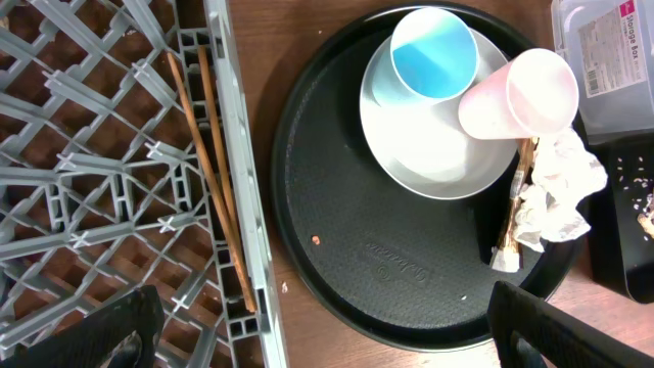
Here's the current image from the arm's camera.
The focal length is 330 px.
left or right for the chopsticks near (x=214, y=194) left
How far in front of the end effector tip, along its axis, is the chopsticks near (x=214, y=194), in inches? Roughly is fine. 7
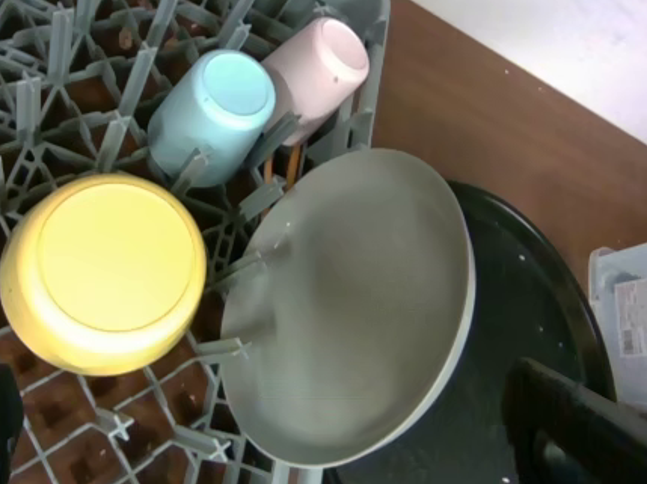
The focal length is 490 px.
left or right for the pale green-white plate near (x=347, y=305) right
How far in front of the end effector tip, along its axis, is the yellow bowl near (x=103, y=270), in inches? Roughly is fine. 6
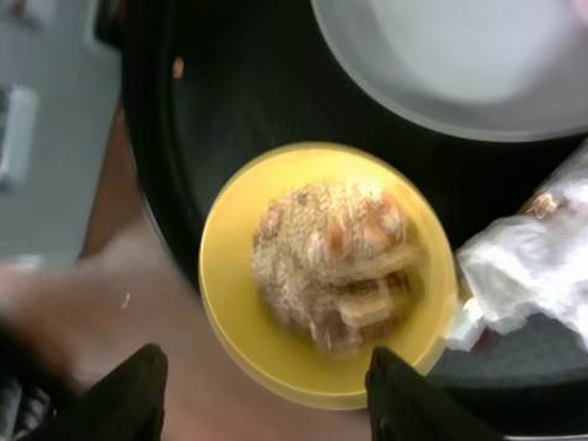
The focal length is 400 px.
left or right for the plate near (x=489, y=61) right
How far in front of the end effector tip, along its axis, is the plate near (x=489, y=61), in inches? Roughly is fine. 5
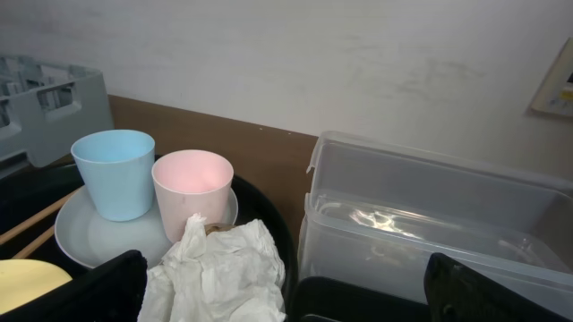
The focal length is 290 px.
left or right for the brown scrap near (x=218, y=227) left
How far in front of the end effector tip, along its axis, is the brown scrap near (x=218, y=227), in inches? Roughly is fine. 6
